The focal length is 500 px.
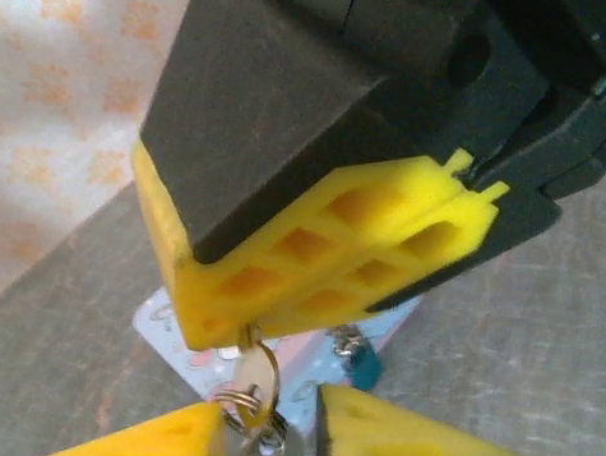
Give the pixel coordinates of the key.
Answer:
(259, 368)

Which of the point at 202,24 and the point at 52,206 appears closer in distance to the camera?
the point at 202,24

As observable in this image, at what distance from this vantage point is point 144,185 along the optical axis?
8.5 centimetres

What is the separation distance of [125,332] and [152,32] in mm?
389

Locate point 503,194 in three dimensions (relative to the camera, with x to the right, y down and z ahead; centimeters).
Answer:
(2.9, -0.5, 7.6)

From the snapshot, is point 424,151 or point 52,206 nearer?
point 424,151

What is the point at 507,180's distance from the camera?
0.243ft

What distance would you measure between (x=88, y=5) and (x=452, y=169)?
0.617m

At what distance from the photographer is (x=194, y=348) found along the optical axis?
0.310ft

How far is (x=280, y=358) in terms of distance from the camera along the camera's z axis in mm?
288

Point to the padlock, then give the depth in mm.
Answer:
(360,364), 329 mm

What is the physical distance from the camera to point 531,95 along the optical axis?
65mm

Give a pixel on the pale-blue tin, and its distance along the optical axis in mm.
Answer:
(163, 326), 335 mm

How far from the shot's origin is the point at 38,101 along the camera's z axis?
1.809 feet

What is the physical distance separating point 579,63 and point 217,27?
2.06 inches

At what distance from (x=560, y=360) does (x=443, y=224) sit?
281mm

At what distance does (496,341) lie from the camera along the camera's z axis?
0.337 meters

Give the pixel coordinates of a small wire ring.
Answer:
[237, 399]

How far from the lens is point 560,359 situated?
0.316 metres

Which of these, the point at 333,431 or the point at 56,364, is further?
the point at 56,364

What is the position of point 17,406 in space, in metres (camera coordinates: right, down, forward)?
(-0.256, 0.161, 0.428)
